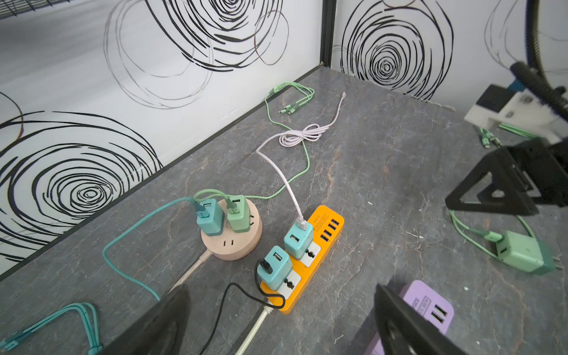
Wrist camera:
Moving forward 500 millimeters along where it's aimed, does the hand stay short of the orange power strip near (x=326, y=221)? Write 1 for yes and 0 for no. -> 0
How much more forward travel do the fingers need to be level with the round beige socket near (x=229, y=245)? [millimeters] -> ~177 millimeters
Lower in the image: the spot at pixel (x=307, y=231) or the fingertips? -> the fingertips
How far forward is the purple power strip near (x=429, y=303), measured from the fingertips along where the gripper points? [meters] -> ~0.091 meters
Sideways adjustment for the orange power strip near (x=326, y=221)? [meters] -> right: 0.075 meters
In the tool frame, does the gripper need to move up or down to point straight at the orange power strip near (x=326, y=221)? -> down
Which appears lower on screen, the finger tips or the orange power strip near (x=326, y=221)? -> the finger tips
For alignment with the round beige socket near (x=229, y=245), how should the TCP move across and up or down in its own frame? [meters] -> left: 0.080 meters, down: 0.140 meters
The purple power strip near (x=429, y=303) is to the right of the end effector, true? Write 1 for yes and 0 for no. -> 1
